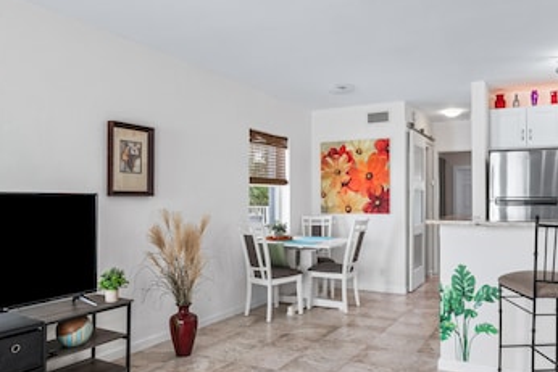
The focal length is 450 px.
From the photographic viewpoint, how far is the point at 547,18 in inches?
127

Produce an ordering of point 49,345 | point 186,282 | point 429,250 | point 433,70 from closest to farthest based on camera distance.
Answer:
1. point 49,345
2. point 186,282
3. point 433,70
4. point 429,250

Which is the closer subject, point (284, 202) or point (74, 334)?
point (74, 334)

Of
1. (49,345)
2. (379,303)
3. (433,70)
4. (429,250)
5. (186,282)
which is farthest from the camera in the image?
(429,250)

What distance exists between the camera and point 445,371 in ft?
10.5

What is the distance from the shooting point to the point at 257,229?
514 cm

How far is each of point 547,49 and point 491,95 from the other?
4.76 ft

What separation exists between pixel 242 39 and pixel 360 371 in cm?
278

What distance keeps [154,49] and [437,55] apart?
2529mm

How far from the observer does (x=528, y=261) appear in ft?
9.90

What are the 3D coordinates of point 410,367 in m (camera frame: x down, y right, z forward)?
(1.38, 1.00, 3.28)

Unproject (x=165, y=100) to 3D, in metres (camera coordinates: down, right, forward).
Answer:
(-0.76, -1.00, 4.22)

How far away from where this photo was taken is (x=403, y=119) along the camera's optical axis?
19.3ft

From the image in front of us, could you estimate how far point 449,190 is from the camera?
27.7ft

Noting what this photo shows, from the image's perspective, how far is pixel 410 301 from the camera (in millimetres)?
5442

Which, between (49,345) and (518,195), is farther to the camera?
(518,195)

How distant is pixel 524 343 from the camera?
2.96m

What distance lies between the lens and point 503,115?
508 centimetres

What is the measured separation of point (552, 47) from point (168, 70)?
3384 millimetres

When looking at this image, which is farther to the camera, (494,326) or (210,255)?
(210,255)

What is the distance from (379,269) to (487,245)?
3.03m

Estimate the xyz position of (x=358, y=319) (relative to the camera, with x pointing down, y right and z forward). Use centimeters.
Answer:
(142, 85, 468)

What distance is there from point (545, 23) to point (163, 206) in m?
3.45
